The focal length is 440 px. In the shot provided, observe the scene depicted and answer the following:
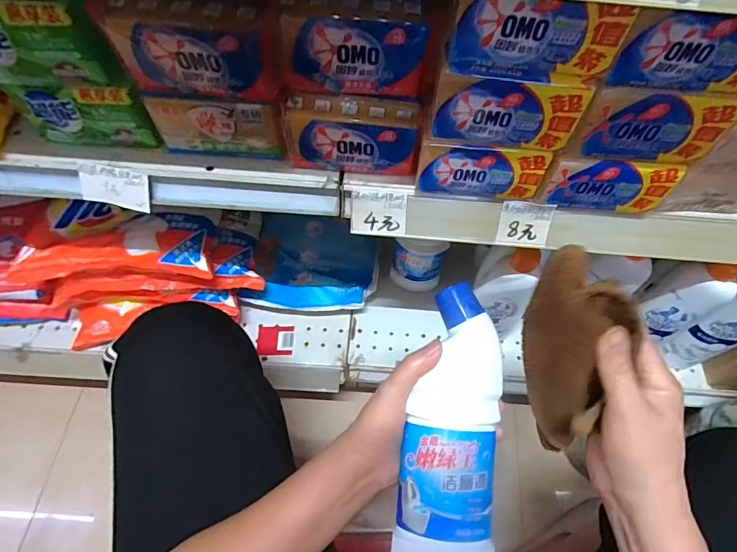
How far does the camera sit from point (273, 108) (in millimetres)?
370

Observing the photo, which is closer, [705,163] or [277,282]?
[705,163]

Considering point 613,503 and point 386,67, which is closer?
point 613,503

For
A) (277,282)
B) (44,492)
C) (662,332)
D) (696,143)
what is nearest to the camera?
(696,143)

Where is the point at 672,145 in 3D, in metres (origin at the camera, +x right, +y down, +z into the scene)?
(0.239, -0.103, 0.330)

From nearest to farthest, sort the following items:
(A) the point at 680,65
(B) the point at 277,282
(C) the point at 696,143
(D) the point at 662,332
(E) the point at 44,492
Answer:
(A) the point at 680,65
(C) the point at 696,143
(D) the point at 662,332
(B) the point at 277,282
(E) the point at 44,492

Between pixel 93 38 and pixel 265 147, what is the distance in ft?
0.47

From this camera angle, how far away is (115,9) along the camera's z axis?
32.2cm

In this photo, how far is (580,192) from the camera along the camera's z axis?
14.86 inches

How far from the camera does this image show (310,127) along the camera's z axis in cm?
37.4

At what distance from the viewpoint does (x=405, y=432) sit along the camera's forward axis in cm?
35.9

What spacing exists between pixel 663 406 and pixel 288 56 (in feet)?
1.19

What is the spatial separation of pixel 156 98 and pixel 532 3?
296 millimetres

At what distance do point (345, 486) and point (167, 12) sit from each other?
375mm

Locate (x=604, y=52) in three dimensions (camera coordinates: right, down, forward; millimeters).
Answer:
(153, -145, 274)

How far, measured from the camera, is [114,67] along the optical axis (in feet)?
1.16

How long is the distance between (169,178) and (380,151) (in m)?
0.20

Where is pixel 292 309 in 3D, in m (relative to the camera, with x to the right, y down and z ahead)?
(-0.115, 0.052, 0.685)

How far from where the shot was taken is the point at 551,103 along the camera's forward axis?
30.7 centimetres

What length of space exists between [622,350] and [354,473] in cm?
21.7

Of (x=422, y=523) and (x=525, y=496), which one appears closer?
(x=422, y=523)

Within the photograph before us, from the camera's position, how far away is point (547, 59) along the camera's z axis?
0.28 meters

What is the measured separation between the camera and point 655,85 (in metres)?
0.29
